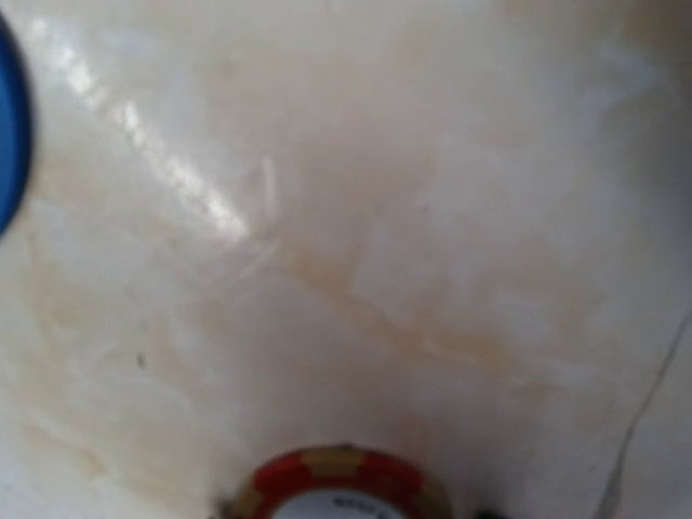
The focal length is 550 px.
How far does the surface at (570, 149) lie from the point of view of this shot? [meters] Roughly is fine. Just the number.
0.07
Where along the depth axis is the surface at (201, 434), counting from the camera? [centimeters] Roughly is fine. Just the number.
9
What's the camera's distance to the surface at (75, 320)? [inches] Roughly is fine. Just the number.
3
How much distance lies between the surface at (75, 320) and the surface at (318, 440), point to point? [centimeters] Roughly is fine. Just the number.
4
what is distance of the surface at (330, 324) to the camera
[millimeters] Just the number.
80
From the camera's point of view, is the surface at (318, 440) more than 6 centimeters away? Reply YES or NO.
YES
